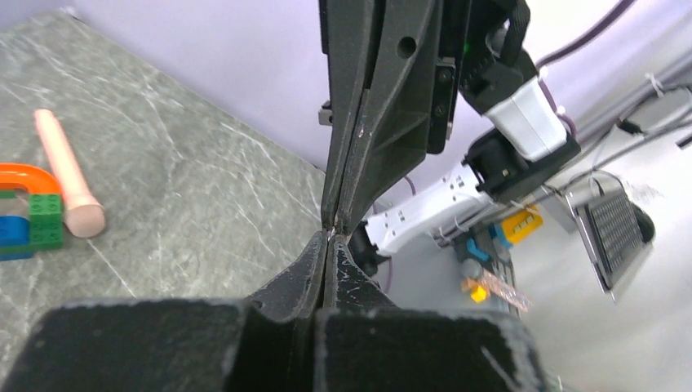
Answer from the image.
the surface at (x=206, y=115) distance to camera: 76.9 cm
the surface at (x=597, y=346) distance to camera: 147.6 cm
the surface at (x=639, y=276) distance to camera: 115.9 cm
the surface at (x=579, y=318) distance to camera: 138.9 cm
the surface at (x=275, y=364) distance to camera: 5.2 cm
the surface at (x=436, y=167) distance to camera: 83.2 cm
